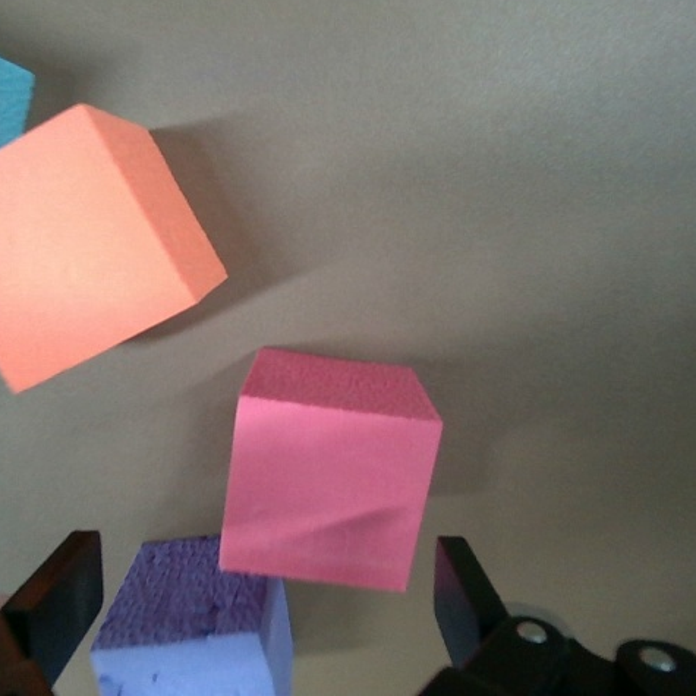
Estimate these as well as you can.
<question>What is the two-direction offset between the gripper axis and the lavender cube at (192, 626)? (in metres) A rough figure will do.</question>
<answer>Left 0.03m and down 0.03m</answer>
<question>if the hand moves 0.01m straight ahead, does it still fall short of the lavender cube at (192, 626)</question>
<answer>Yes</answer>
